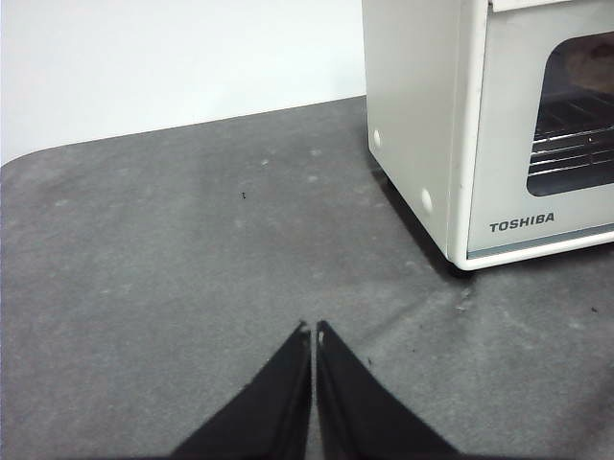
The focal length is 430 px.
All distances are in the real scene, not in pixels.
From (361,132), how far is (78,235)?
0.354 metres

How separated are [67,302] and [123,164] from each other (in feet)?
0.954

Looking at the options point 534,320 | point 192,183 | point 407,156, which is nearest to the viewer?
point 534,320

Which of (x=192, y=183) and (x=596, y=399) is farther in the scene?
(x=192, y=183)

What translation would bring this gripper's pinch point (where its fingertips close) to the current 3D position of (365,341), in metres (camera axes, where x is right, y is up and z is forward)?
(0.032, -0.043, 0.141)

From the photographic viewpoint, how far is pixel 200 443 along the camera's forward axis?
0.068m

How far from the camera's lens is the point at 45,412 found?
25.5cm

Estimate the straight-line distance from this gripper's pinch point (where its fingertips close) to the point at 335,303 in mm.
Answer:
176

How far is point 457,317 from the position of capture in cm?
28.1

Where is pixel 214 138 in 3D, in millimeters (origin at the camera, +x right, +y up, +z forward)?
(-144, 133, 629)

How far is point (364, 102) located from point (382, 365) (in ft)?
1.694

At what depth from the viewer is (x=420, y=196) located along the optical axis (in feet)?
1.026

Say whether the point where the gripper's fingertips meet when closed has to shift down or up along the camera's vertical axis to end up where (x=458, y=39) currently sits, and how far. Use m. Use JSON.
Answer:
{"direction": "up", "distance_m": 0.119}

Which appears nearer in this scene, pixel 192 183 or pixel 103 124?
pixel 192 183

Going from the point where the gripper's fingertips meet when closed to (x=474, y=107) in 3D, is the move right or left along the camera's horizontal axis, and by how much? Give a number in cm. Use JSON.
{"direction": "right", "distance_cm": 8.1}

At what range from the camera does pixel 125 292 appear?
34.5 centimetres

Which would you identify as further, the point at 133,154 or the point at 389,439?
the point at 133,154

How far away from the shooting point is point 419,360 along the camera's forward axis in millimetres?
256

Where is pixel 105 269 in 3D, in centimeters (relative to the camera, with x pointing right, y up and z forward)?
(-17.9, -3.4, 37.5)

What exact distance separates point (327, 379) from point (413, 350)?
19.0 centimetres

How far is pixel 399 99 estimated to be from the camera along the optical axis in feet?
1.044

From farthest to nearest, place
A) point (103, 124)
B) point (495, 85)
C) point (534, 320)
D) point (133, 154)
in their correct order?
point (103, 124) > point (133, 154) > point (534, 320) > point (495, 85)

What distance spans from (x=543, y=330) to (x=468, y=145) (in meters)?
0.124

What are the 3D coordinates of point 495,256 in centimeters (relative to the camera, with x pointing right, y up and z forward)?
(11.6, -1.7, 27.9)

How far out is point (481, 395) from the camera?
233 mm

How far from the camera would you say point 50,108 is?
25.60 inches

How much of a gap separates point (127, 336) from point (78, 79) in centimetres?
49.3
